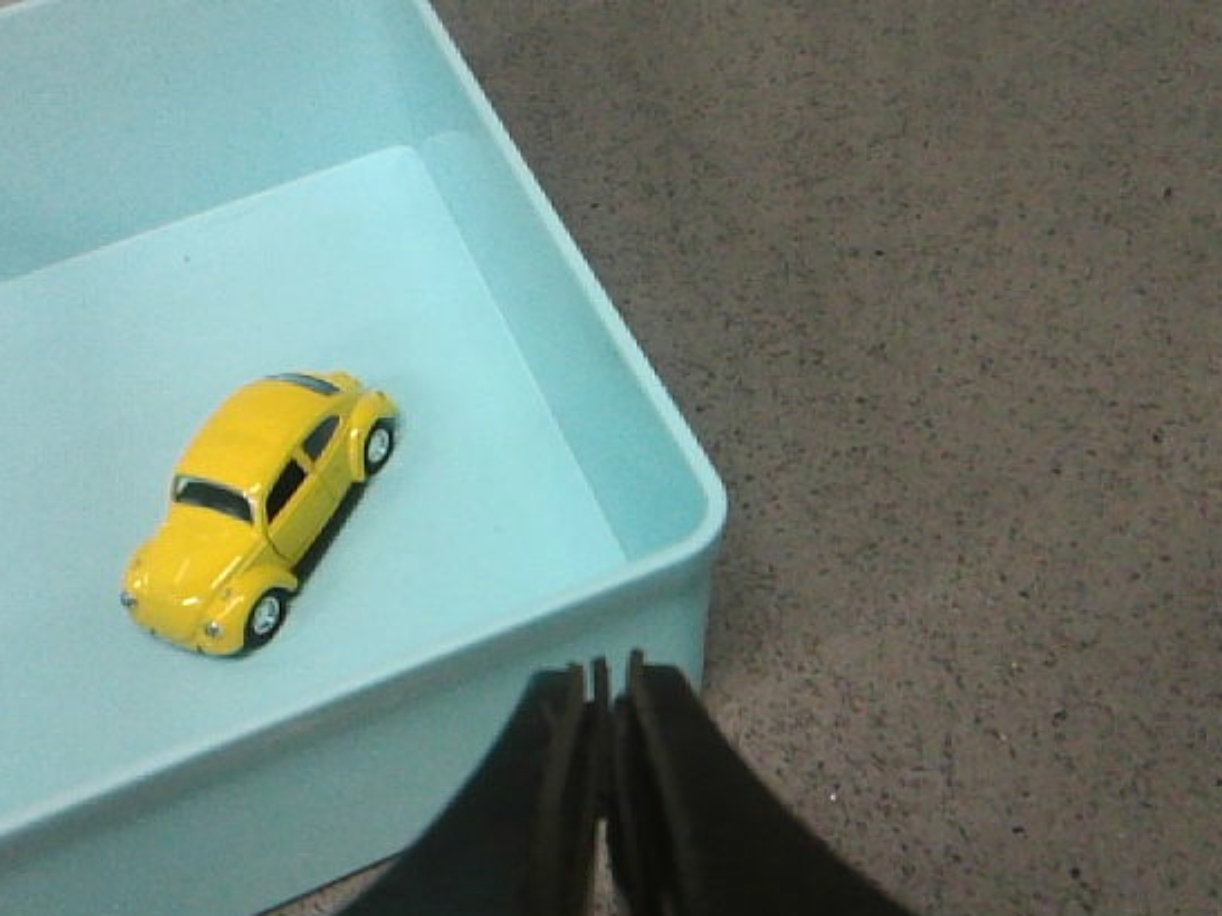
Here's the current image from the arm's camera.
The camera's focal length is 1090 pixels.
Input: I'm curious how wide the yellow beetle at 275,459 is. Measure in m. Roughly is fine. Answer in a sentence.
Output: To fit around the yellow beetle at 275,459, the fingers should spread 0.05 m.
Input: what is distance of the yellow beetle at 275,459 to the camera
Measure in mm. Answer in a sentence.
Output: The depth of the yellow beetle at 275,459 is 331 mm.
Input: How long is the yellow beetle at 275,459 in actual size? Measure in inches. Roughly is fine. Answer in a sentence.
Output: The longest measurement of the yellow beetle at 275,459 is around 4 in.
